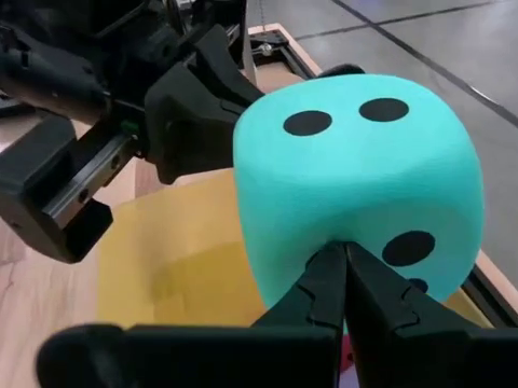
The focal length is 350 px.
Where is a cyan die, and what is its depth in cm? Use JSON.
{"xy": [357, 171], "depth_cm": 10.3}
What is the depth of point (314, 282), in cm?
7.5
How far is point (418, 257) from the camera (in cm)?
12.0
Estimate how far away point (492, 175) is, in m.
1.581
